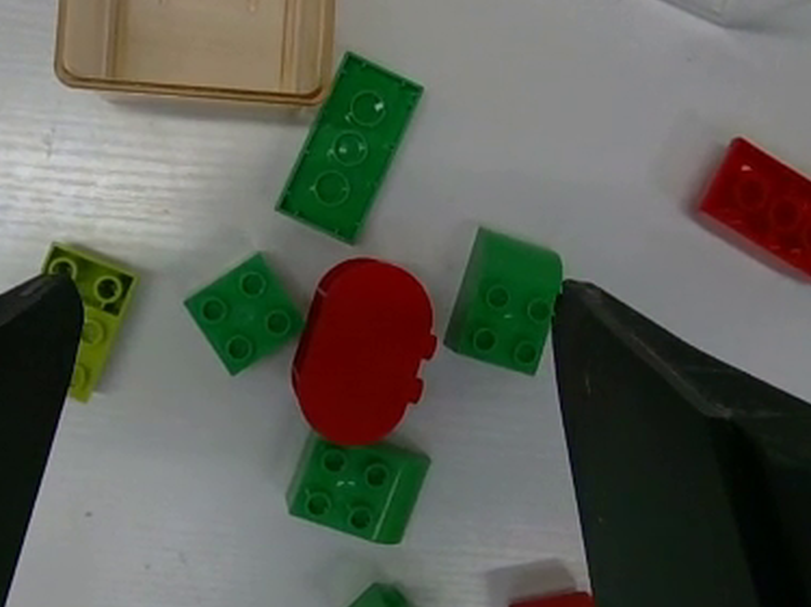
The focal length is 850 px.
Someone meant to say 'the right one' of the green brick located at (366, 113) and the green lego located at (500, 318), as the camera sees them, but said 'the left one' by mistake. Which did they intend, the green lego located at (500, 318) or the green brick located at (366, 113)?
The green lego
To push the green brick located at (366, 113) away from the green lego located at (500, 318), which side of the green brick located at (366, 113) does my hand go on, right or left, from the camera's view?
Right
